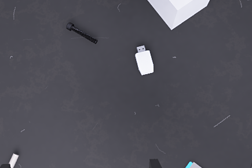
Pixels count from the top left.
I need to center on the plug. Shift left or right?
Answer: Right.
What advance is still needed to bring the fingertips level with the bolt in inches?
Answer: 8.1in.
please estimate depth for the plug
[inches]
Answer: 11.6in.
